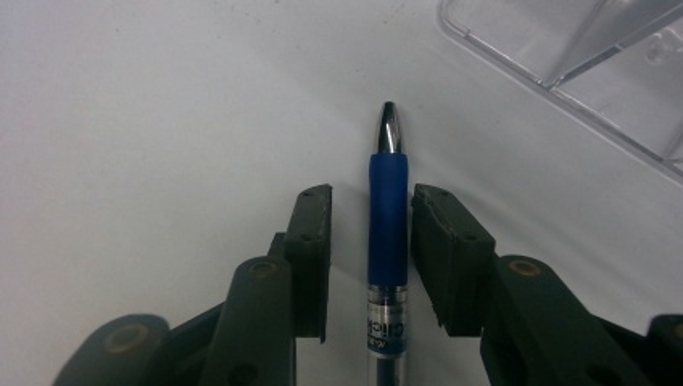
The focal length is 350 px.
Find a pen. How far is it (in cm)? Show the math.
Location: (387, 251)
Edges: (369, 243), (406, 243)
Span in the image = 406 − 369 = 37 px
Physical span ≈ 1.0 cm
Depth = focal length × physical span / span in the image = 350 × 1.0 / 37 = 9.5 cm
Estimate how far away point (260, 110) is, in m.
0.12
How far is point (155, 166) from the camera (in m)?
0.12
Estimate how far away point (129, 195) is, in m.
0.12
